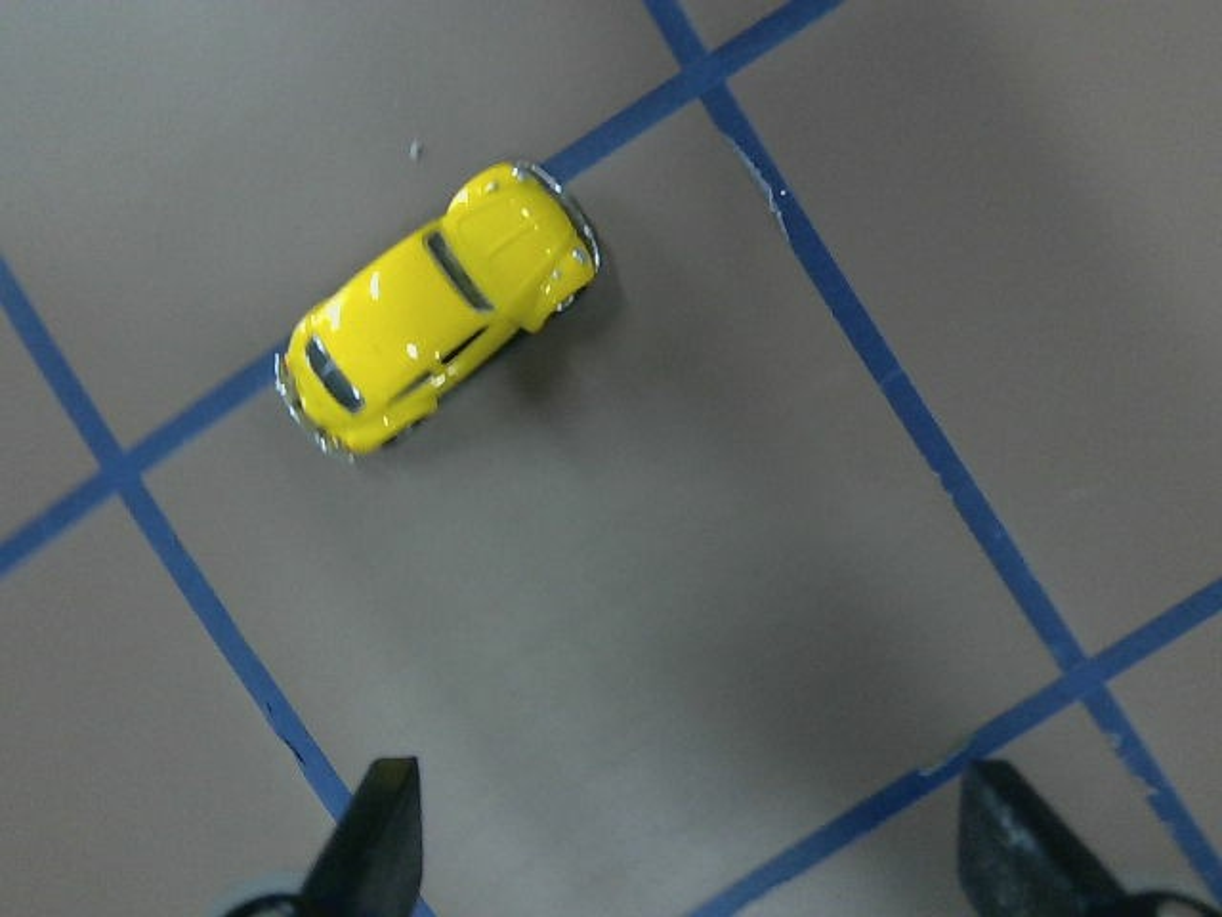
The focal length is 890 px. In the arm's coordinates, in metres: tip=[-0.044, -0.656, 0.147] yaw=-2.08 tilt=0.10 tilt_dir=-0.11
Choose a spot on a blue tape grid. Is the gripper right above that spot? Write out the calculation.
Blue tape grid: pixel (707, 71)
Going straight down, the gripper lands at: (671, 617)
Error right in the picture: about 0.015 m
Error up in the picture: about 0.184 m
Picture right, in the arm's axes = (cos(yaw), sin(yaw)) = (cos(-2.08), sin(-2.08)) = (-0.487, -0.873)
Picture up, in the arm's axes = (-sin(yaw), cos(yaw)) = (0.873, -0.487)
Move = error right * picture right + error up * picture up = 0.015 * (-0.487, -0.873) + 0.184 * (0.873, -0.487) = (0.153, -0.103) m
Goal = tip + move = (-0.044, -0.656) + (0.153, -0.103) = (0.109, -0.759) m
Length of the move = sqrt(0.153^2 + (-0.103)^2) = 0.184 m
Lined up (within 0.02 m)? 0.184 >= 0.02, so no
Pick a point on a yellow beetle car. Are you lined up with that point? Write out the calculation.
Yellow beetle car: pixel (371, 362)
Going straight down, the gripper lands at: (671, 617)
Error right in the picture: about -0.089 m
Error up in the picture: about 0.086 m
Picture right, in the arm's axes = (cos(yaw), sin(yaw)) = (cos(-2.08), sin(-2.08)) = (-0.487, -0.873)
Picture up, in the arm's axes = (-sin(yaw), cos(yaw)) = (0.873, -0.487)
Move = error right * picture right + error up * picture up = -0.089 * (-0.487, -0.873) + 0.086 * (0.873, -0.487) = (0.118, 0.036) m
Goal = tip + move = (-0.044, -0.656) + (0.118, 0.036) = (0.074, -0.620) m
Length of the move = sqrt(0.118^2 + 0.036^2) = 0.123 m
Lined up (within 0.02 m)? 0.123 >= 0.02, so no
